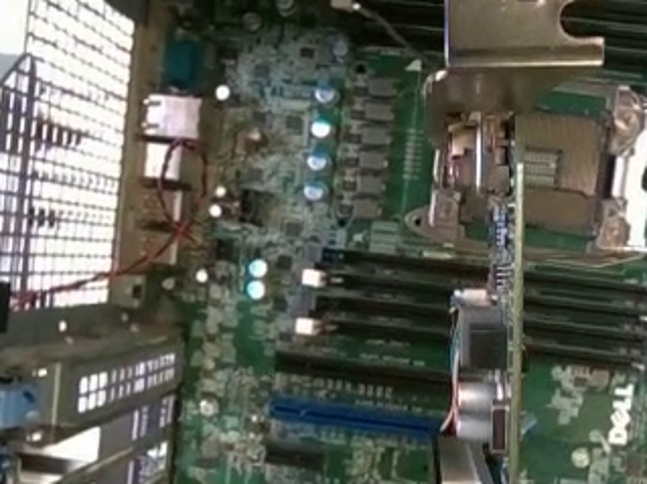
<question>Please identify which of the spot at x=59, y=79 and the spot at x=581, y=282 is nearest the camera.</question>
<answer>spot at x=59, y=79</answer>
<question>hey which is further back, the spot at x=41, y=183 or the spot at x=136, y=21</question>
<answer>spot at x=136, y=21</answer>
<question>Looking at this photo, what's the depth of the spot at x=388, y=163 (inches)? Digits only.</question>
<answer>13.6</answer>
<question>How far is the spot at x=110, y=235 from where the picture was taken (inches)? Digits only.</question>
<answer>12.7</answer>
<question>The spot at x=181, y=179 — depth (inches)? Digits only.</question>
<answer>13.2</answer>
